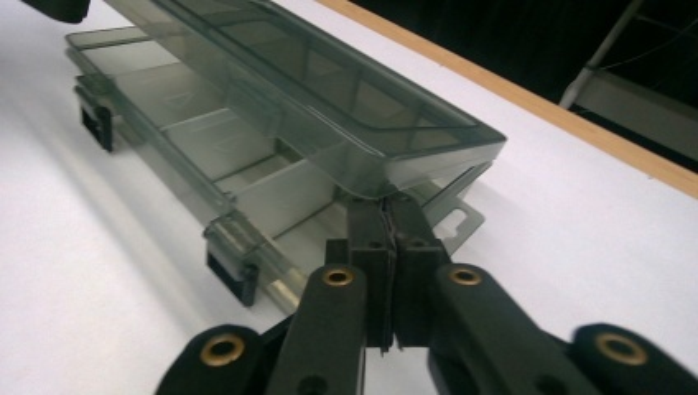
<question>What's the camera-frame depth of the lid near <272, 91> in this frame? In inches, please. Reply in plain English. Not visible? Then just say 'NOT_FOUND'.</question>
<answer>The lid near <272, 91> sits about 4.2 inches away.</answer>
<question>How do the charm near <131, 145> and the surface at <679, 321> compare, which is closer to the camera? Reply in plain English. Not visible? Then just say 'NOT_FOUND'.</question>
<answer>NOT_FOUND</answer>
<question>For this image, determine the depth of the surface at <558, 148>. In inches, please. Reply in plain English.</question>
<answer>The depth is 11.1 inches.</answer>
